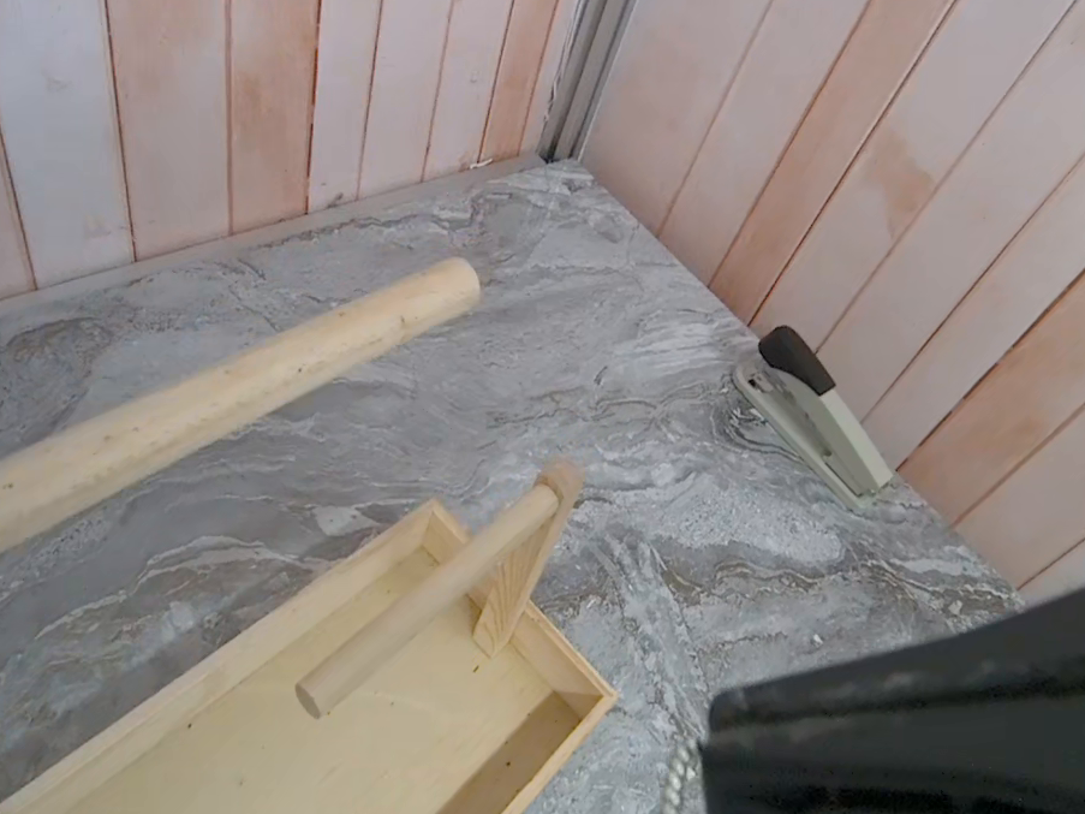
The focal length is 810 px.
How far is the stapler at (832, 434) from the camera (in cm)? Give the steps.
Real size ~ 14.1 cm
Edge pixels: (757, 349), (880, 489)
Size in pixels = sqrt((880 - 757)**2 + (489 - 349)**2) = 186 px
Distance from the camera = focal length * real size / size in pixels = 810 * 14.1 / 186 = 61.4 cm
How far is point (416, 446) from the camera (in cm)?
52.7
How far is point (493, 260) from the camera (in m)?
0.663
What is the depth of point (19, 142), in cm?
45.1
